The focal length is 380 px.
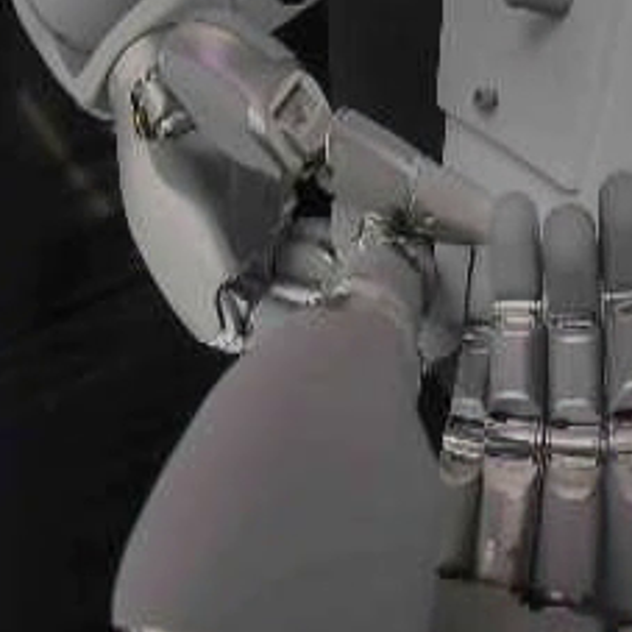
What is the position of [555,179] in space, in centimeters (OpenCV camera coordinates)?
(13.5, -6.7, 18.6)

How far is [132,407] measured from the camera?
1032 millimetres

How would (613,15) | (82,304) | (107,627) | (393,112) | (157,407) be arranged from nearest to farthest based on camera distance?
1. (613,15)
2. (393,112)
3. (107,627)
4. (157,407)
5. (82,304)

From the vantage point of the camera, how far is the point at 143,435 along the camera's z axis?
959mm

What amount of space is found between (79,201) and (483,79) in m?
1.419

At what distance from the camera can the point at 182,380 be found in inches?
42.82

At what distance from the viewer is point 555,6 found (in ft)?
0.448

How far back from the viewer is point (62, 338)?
51.37 inches

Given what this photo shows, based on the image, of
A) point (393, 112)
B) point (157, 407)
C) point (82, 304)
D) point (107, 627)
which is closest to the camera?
point (393, 112)

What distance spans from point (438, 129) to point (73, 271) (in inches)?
58.55

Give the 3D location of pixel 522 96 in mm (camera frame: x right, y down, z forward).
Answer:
(118, -110, 194)

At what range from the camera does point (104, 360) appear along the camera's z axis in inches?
46.70

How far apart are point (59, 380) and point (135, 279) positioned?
450mm

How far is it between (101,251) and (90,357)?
353 mm

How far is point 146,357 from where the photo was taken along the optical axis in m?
1.173

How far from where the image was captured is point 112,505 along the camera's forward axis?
82.1 cm

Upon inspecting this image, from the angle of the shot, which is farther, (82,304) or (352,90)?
(82,304)

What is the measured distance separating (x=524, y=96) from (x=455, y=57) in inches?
3.07

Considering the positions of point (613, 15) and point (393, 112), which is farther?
point (393, 112)

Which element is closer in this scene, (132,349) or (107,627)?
(107,627)

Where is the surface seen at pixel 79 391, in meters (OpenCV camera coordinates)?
(-0.759, 0.171, 1.101)

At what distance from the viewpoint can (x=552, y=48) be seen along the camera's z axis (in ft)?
0.526

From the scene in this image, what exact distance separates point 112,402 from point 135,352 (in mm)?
176
